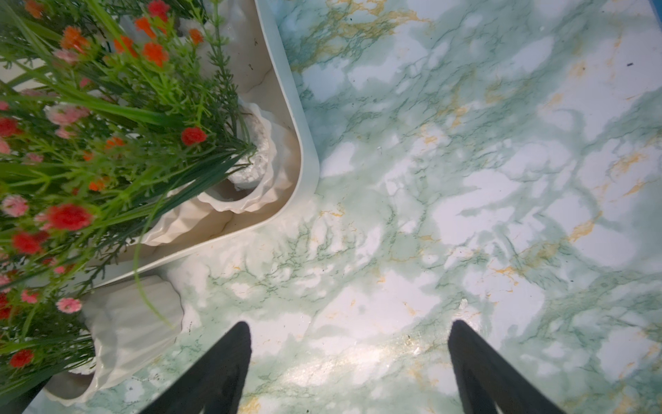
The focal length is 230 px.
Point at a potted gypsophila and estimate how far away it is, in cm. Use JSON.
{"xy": [120, 132], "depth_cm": 11.2}
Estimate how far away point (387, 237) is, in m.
0.244
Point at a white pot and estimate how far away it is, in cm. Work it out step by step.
Position in the image: (132, 337)
Endpoints: (83, 303), (132, 374)
Apparent size = √((132 - 83)² + (374 - 303)²) = 86 px
Physical size ≈ 7.9 cm
Distance = focal length × physical size / apparent size = 230 × 7.9 / 86 = 21.1 cm
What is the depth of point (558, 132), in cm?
22.5
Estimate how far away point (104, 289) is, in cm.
22.2
